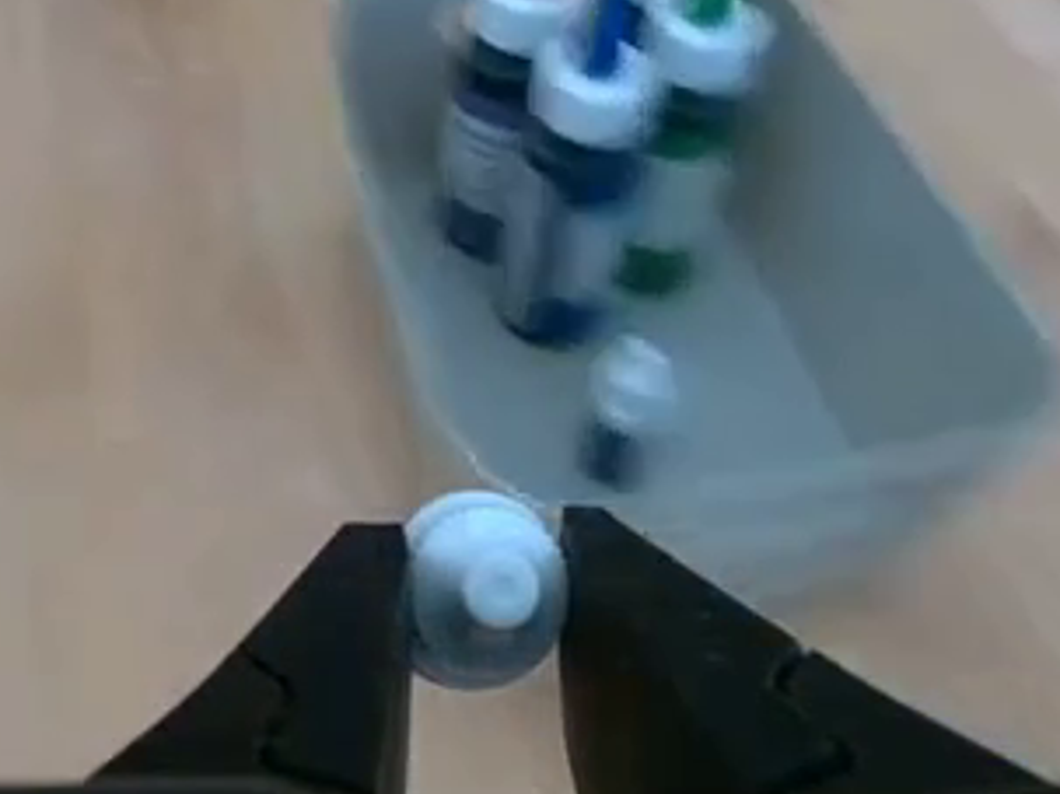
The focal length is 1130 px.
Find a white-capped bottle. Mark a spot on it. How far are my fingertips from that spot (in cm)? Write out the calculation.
Where the fingertips would meet: pixel (478, 553), depth ≈ 10.9 cm
White-capped bottle: pixel (477, 585), depth ≈ 9.8 cm
Ahead = object depth - fingertip depth = 9.8 - 10.9 = -1.1 cm
Right of the fingertips ≈ -0.1 cm
Down from the fingertips ≈ 0.1 cm
Total distance = sqrt(ahead^2 + right^2 + down^2) = sqrt((-1.1)^2 + (-0.1)^2 + 0.1^2) = 1.1 cm
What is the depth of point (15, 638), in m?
0.292
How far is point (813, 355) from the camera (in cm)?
34.3
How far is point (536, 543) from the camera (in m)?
0.102
